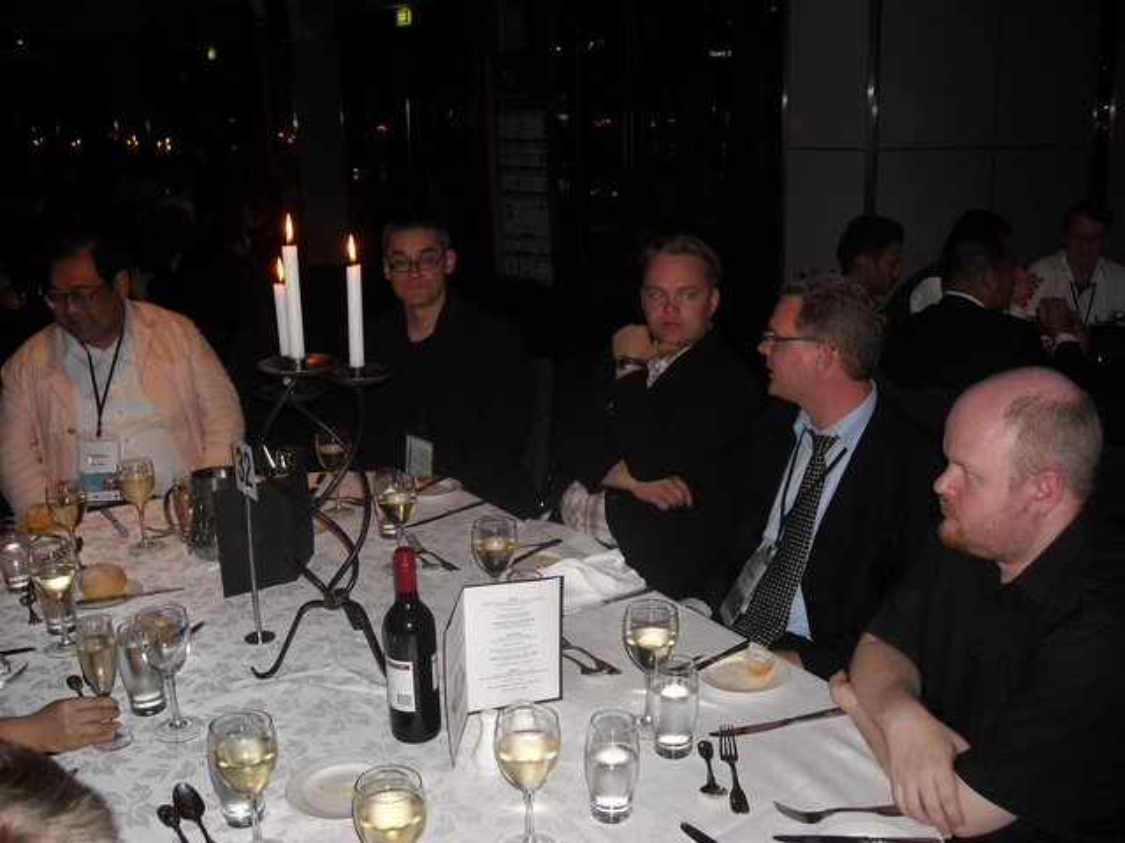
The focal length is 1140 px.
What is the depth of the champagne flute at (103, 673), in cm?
161.5
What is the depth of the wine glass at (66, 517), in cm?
226.9
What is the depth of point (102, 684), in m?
1.587
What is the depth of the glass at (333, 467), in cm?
259.4
